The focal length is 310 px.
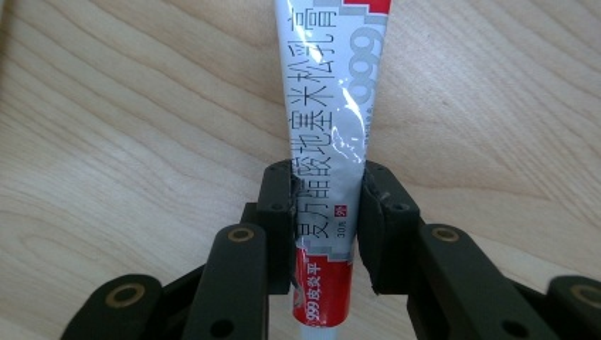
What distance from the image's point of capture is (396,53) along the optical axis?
100 mm

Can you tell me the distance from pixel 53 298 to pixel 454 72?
0.186 metres

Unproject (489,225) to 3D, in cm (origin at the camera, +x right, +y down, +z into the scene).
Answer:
(7.3, 2.2, 11.9)

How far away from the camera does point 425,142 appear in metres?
0.109

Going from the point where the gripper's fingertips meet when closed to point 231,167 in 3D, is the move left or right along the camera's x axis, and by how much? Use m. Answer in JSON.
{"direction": "left", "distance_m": 0.034}

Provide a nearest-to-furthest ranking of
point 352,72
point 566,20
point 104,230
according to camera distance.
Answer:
1. point 352,72
2. point 566,20
3. point 104,230

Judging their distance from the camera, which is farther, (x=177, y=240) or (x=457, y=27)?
(x=177, y=240)

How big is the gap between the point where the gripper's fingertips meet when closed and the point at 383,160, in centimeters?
2.3

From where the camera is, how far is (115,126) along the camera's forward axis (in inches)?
4.33

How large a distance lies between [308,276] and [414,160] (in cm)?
5.7

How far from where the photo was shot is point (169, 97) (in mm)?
106

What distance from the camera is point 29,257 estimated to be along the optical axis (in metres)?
0.128

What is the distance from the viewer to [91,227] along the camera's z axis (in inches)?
4.85

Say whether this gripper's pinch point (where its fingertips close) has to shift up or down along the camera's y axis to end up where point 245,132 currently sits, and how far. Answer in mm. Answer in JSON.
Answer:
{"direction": "up", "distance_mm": 20}

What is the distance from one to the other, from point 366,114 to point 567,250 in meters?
0.110

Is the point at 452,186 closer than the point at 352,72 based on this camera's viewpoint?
No

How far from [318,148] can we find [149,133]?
6.8 centimetres

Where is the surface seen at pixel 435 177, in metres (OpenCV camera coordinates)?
(0.050, 0.003, 0.113)

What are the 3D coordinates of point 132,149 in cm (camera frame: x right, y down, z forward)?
(-6.1, -0.7, 11.3)

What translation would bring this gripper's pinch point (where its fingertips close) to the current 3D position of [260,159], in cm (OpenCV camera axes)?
(-2.3, -1.0, 0.0)

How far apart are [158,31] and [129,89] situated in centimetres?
2.2

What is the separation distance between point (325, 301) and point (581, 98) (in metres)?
0.108

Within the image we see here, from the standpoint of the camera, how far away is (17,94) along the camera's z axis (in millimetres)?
107

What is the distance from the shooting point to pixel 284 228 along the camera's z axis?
73 millimetres

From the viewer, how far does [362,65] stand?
0.072 metres

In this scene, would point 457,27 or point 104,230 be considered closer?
point 457,27

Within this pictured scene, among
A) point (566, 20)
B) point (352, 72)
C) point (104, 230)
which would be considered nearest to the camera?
point (352, 72)
